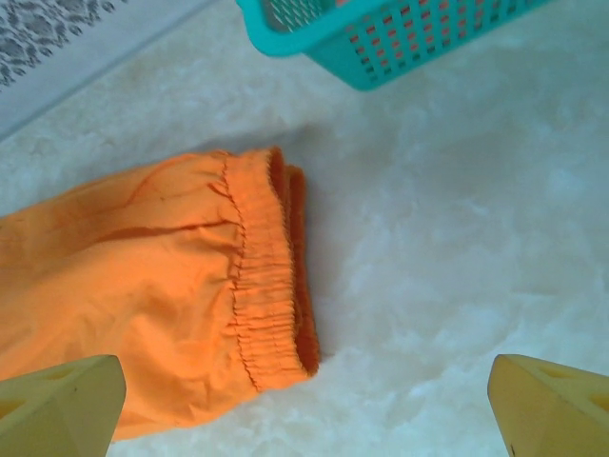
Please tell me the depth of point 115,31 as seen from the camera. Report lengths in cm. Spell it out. Forty-eight centimetres
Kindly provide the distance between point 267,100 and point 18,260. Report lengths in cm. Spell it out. Thirty-three centimetres
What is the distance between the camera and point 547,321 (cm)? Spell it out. Twenty centimetres
